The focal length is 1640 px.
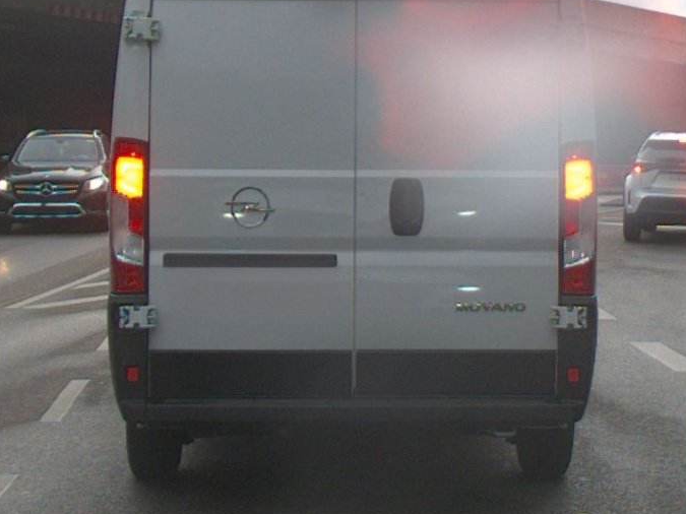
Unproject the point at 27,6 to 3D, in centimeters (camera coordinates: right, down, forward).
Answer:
(-792, -601, 4127)

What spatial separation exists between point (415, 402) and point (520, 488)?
0.56 meters

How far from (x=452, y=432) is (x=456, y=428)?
0.21m

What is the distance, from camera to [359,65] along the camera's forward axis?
6.65 meters

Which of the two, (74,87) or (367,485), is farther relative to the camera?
(74,87)

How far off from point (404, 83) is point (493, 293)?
2.94 ft

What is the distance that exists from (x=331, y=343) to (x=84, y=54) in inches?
1901

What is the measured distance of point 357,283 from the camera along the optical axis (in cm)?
670

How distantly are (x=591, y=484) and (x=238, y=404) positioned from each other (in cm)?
146

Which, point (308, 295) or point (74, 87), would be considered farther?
point (74, 87)

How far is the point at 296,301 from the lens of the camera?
667cm

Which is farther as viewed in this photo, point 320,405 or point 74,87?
point 74,87

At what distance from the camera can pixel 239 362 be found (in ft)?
21.7

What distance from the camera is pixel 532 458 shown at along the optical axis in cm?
662

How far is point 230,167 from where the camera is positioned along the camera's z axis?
262 inches

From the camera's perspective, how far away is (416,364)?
6.72m

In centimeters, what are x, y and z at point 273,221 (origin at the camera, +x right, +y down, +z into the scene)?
(-28, -14, 666)

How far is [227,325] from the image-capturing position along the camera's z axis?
6.69 m

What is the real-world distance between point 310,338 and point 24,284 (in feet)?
36.7

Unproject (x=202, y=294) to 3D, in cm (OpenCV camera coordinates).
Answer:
(-56, 14, 669)

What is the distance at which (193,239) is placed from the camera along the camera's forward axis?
6687 millimetres
